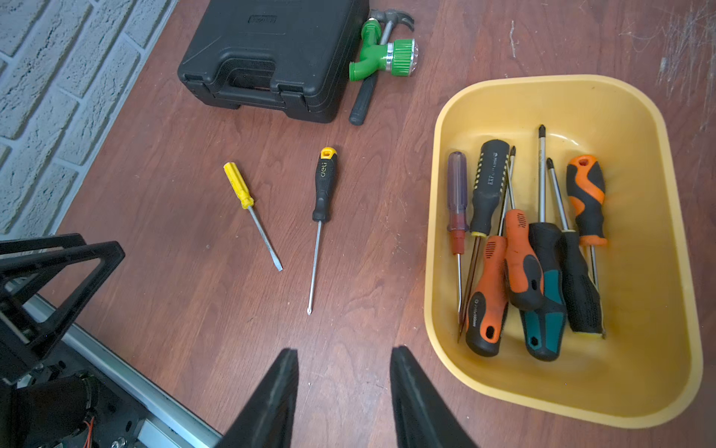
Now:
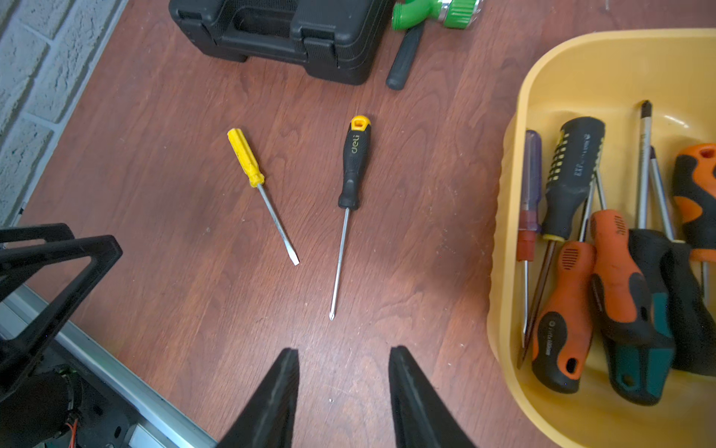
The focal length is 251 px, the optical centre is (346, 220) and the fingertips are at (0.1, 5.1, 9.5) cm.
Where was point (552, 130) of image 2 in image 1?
[476, 150]
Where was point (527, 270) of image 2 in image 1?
[459, 261]
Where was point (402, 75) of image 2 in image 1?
[361, 114]
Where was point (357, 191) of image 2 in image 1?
[327, 207]
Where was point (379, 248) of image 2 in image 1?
[347, 252]
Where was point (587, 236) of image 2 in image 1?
[503, 231]
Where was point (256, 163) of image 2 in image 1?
[247, 189]
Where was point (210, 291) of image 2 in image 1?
[209, 298]
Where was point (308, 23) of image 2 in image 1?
[283, 81]
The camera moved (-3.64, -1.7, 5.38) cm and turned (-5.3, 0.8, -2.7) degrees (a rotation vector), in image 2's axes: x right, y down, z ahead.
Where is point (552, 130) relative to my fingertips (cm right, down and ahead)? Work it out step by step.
Match in image 1: (476, 150)
Lens distortion: small
With the camera's turn undone = (476, 150) rotated by (5.3, -0.8, 2.7) degrees = (479, 131)
Parallax in x = 479 − 552 = -73 px
Pixels from centre = 479 − 346 = 133 px
Depth = (focal length × move right − pixels from centre × move ahead) ÷ parallax = (251 × (-3.64) − 133 × 5.38) ÷ (-73) = (-913.64 − 715.54) ÷ (-73) = -1629.18 ÷ (-73) = 22.3 cm
Right of the camera ≈ 18.4 cm
Down from the camera ≈ -7.5 cm
From the fingertips = (right, down, depth) − fingertips = (18.4, -7.5, 22.3) − (0.1, 5.1, 9.5) = (18.3, -12.6, 12.8) cm
Between the fingers? no
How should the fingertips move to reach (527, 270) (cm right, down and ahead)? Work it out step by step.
Match in image 1: (459, 261)
Lens distortion: small
With the camera's turn undone = (459, 261) rotated by (5.3, -0.8, 2.7) degrees = (452, 242)
Parallax in x = 452 − 527 = -75 px
Pixels from centre = 452 − 346 = 106 px
Depth = (focal length × move right − pixels from centre × move ahead) ÷ parallax = (251 × (-3.64) − 106 × 5.38) ÷ (-75) = (-913.64 − 570.28) ÷ (-75) = -1483.92 ÷ (-75) = 19.8 cm
Right of the camera ≈ 14.3 cm
Down from the camera ≈ 3.7 cm
From the fingertips = (right, down, depth) − fingertips = (14.3, 3.7, 19.8) − (0.1, 5.1, 9.5) = (14.2, -1.4, 10.3) cm
Between the fingers? no
